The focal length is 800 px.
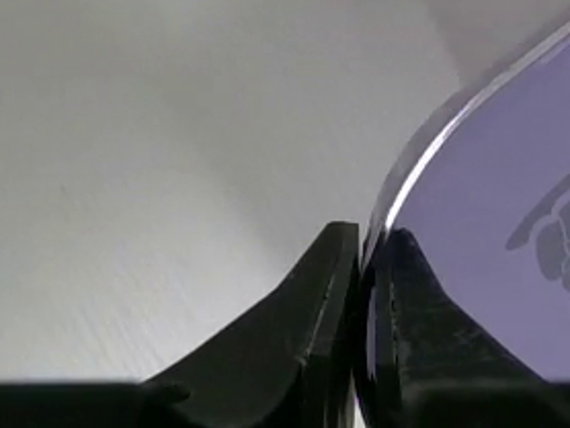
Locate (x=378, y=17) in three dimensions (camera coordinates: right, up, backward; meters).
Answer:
(0.026, 0.056, -0.222)

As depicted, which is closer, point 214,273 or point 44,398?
point 44,398

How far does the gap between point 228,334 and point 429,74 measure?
0.149 m

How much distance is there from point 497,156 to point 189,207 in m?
0.100

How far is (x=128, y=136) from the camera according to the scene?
0.234 meters

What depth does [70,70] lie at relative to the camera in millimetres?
230

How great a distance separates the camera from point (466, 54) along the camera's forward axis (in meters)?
0.224

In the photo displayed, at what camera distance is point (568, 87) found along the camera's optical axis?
17.1cm

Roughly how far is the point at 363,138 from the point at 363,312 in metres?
0.114

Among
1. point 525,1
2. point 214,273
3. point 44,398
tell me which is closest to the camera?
point 44,398

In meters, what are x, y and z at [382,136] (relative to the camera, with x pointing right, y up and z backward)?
(0.028, 0.023, -0.231)

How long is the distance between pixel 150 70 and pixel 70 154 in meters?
0.033

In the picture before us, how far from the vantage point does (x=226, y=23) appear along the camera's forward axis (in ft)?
0.736

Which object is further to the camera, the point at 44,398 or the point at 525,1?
the point at 525,1

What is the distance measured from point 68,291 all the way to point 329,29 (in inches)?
4.26

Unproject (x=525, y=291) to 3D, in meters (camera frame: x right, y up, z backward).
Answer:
(0.057, -0.018, -0.185)

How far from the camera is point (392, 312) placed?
10.0 centimetres

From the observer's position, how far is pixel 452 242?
174 mm

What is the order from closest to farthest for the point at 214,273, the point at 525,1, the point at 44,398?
1. the point at 44,398
2. the point at 525,1
3. the point at 214,273

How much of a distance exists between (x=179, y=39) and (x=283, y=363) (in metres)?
0.158

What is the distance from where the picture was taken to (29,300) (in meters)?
0.249

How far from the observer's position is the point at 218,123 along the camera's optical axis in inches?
9.14

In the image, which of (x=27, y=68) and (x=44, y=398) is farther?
(x=27, y=68)
